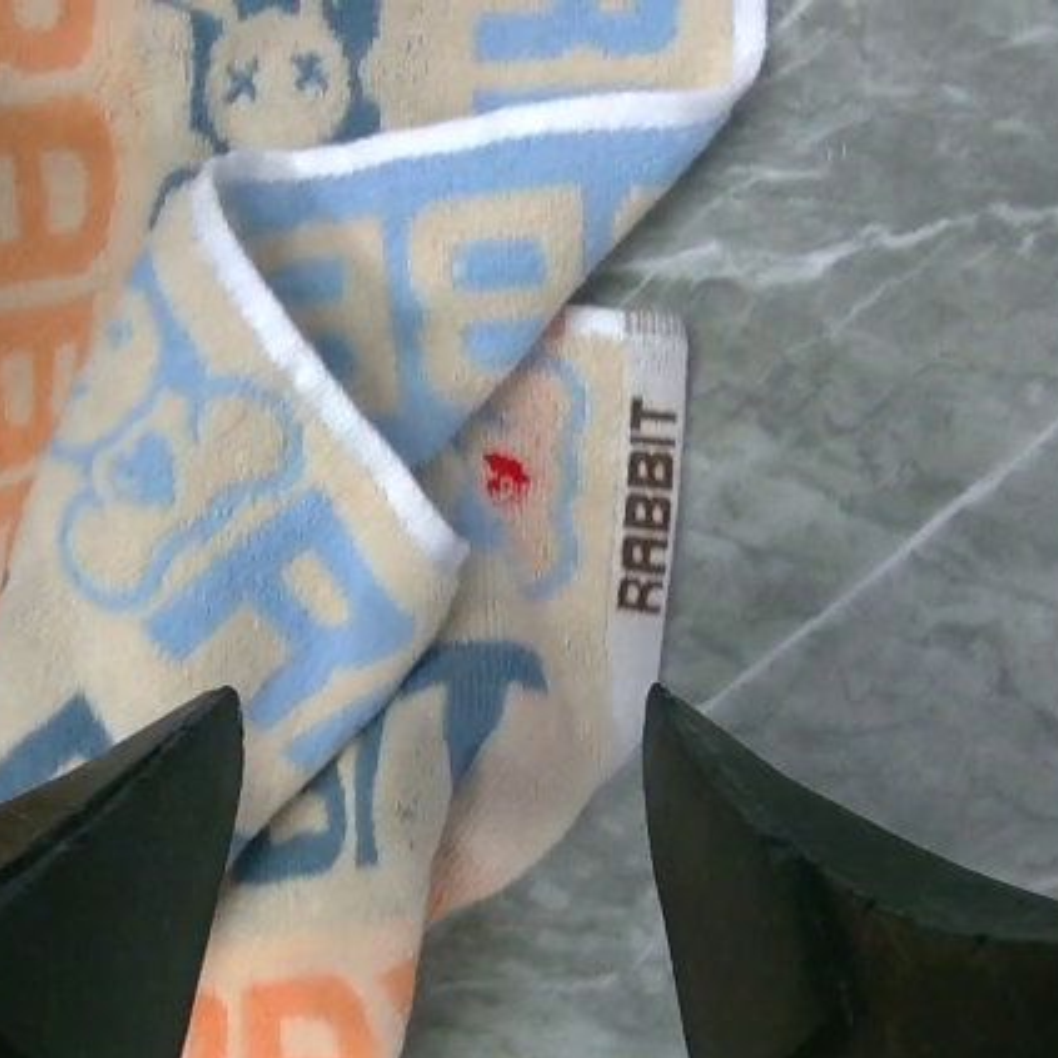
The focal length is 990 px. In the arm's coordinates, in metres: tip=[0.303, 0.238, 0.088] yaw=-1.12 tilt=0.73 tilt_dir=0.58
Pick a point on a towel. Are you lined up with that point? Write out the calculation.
Towel: at (128, 356)
Spot straight below the gripper: (475, 651)
Error right in the image ≈ -0.059 m
Error up in the image ≈ 0.056 m
Image right, in the arm's axes = (cos(yaw), sin(yaw)) = (cos(-1.12), sin(-1.12)) = (0.436, -0.900)
Image up, in the arm's axes = (-sin(yaw), cos(yaw)) = (0.900, 0.436)
Move = error right × image right + error up × image up = -0.059 × (0.436, -0.900) + 0.056 × (0.900, 0.436) = (0.025, 0.078) m
Goal = tip + move = (0.303, 0.238) + (0.025, 0.078) = (0.328, 0.316) m
Length of the move = √(0.025² + 0.078²) = 0.082 m
Lined up (within 0.02 m)? 0.082 ≥ 0.02, so no
